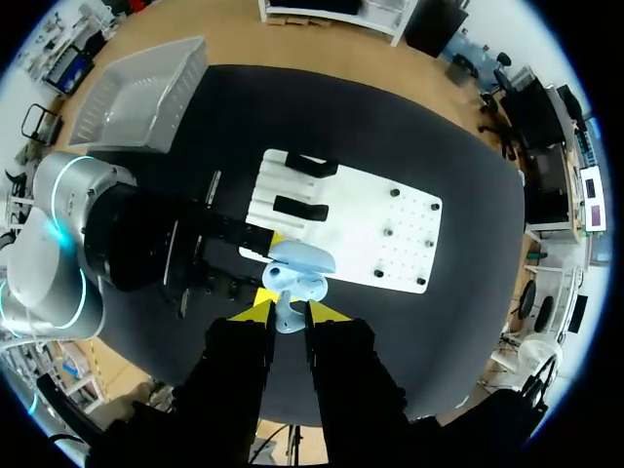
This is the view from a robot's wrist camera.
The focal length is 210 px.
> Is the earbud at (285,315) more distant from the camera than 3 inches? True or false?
true
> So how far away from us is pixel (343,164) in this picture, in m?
It's about 0.288 meters away.
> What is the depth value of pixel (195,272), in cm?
15.1 centimeters from the camera.
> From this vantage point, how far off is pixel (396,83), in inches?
Pixel (396,83) sits about 42.2 inches away.
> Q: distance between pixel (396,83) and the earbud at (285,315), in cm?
That's roughly 160.3 centimeters.
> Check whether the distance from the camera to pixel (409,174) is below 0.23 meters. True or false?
false
